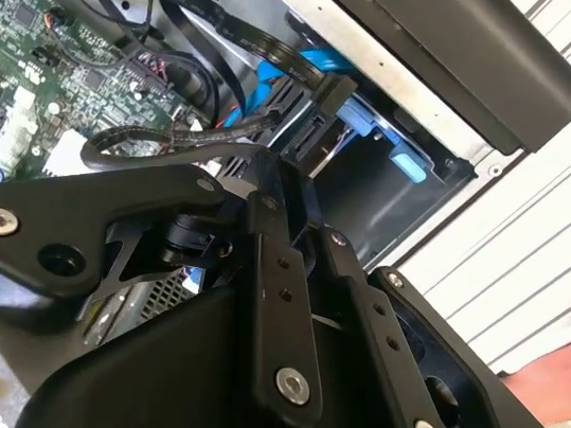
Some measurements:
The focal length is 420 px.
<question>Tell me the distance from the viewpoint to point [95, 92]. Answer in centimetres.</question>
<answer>About 29.7 cm</answer>
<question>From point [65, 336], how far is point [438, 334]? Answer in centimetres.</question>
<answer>About 8.4 cm</answer>
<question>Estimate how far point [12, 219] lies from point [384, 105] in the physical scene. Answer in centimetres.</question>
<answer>About 13.5 cm</answer>
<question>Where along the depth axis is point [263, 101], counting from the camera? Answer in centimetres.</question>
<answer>About 21.2 cm</answer>
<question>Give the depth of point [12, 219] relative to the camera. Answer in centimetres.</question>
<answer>About 6.9 cm</answer>
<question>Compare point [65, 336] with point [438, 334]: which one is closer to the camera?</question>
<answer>Point [65, 336]</answer>
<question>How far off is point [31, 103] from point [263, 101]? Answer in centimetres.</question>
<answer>About 20.2 cm</answer>
